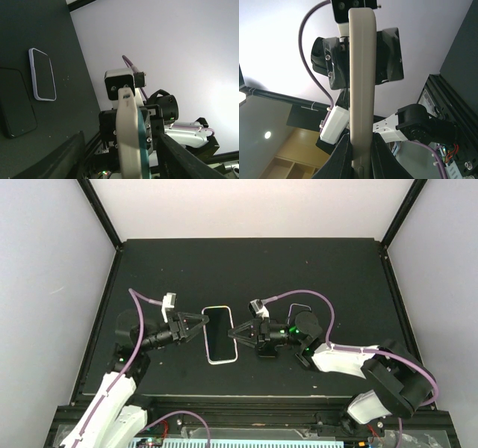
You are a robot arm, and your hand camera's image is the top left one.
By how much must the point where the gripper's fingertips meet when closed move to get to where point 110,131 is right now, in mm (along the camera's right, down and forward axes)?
(-16, 31, 136)

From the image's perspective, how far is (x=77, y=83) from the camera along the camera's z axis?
2.081ft

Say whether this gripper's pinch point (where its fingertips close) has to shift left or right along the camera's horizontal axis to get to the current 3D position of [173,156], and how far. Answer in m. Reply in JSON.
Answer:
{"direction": "right", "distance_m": 0.024}

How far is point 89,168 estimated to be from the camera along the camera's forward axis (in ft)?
1.654

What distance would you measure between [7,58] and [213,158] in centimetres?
92.5

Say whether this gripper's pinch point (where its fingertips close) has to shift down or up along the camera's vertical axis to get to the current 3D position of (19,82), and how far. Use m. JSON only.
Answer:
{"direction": "up", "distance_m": 0.052}

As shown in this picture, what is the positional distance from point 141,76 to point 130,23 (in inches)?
26.12

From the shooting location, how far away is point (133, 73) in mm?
212

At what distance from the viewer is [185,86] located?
75.5cm

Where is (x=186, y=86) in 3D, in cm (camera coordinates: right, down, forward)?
(34.1, -2.1, 75.4)

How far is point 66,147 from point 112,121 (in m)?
0.146

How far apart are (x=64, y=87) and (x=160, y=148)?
48.8cm

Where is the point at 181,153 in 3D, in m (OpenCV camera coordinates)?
(0.028, 0.028, 0.065)

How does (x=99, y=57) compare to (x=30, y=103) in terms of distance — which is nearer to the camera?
(x=30, y=103)

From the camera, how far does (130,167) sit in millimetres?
80

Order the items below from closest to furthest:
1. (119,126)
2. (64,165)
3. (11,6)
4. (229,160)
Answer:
(64,165) → (119,126) → (11,6) → (229,160)

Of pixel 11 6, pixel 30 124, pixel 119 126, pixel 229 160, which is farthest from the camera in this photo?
pixel 229 160

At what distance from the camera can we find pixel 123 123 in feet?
0.281

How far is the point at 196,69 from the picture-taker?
737 mm

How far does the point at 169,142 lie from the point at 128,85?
0.457ft

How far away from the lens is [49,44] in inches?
20.27

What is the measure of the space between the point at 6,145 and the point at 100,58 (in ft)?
2.080

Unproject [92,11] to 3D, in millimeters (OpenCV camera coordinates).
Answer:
(-154, -445, 817)

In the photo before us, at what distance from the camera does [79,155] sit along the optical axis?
8.7cm

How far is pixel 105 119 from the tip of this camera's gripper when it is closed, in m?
0.132

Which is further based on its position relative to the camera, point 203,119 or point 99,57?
point 99,57
